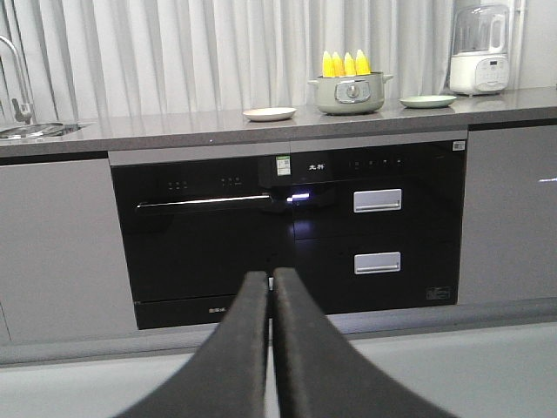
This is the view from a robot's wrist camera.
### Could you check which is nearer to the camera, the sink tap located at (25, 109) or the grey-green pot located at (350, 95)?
The grey-green pot is the nearer one.

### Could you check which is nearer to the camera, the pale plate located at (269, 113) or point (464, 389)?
Point (464, 389) is the nearer one.

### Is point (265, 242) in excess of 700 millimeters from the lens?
Yes.

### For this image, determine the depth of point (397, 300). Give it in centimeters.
The camera is 160.7 centimeters from point (397, 300).

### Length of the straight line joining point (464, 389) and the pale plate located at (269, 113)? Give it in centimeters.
Around 112.8 centimeters.

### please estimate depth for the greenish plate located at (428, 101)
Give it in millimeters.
It's 1515 millimeters away.

